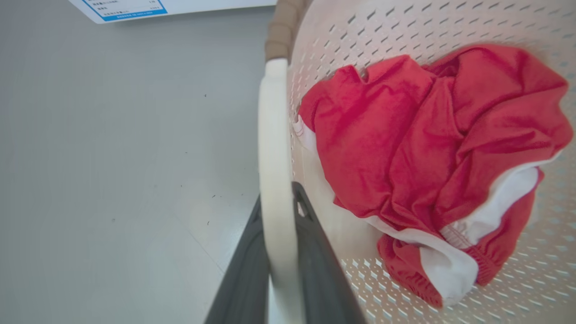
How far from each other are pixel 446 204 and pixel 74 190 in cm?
34.7

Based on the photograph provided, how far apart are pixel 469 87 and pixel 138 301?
1.205 ft

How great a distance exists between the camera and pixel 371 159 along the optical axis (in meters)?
0.19

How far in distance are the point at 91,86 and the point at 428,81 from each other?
31.9 cm

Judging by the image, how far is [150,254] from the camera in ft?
0.74

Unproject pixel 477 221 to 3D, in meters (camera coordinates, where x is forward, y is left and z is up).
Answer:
(0.146, -0.133, -0.046)

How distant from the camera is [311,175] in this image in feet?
0.65

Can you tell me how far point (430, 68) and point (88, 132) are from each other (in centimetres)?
33.0

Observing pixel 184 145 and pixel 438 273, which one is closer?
pixel 438 273

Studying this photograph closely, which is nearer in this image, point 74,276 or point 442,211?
point 442,211

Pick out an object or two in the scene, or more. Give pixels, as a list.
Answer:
- blue-edged white label (131, 8)

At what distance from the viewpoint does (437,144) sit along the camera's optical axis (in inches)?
6.89

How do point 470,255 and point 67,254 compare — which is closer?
point 470,255

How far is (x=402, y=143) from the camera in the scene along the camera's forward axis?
0.610 feet

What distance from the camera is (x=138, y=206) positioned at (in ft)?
0.73

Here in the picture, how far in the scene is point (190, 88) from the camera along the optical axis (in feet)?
0.73

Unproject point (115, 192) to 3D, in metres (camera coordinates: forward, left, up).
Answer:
(0.222, 0.175, -0.038)

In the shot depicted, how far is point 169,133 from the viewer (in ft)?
0.73
